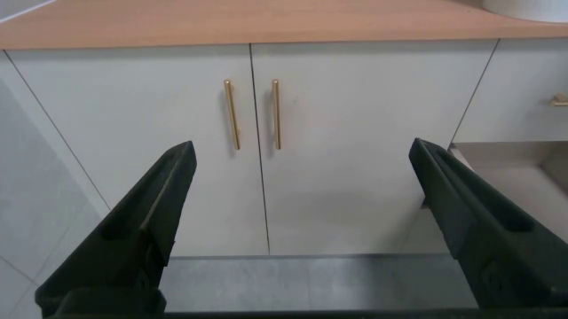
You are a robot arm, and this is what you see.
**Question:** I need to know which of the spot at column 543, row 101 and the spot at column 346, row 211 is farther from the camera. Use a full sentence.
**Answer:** As for the spot at column 543, row 101 and the spot at column 346, row 211, the farther away is the spot at column 346, row 211.

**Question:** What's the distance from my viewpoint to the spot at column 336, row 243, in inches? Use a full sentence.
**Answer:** From the lens, the spot at column 336, row 243 is about 34.2 inches away.

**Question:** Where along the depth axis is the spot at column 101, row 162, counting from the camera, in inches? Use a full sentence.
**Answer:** Along the camera's viewing axis, the spot at column 101, row 162 is 25.0 inches out.

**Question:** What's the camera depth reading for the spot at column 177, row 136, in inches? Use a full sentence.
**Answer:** The distance from the camera to the spot at column 177, row 136 is 23.3 inches.

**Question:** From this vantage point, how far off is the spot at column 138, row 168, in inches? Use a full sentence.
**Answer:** From where the picture was taken, the spot at column 138, row 168 is about 25.5 inches away.

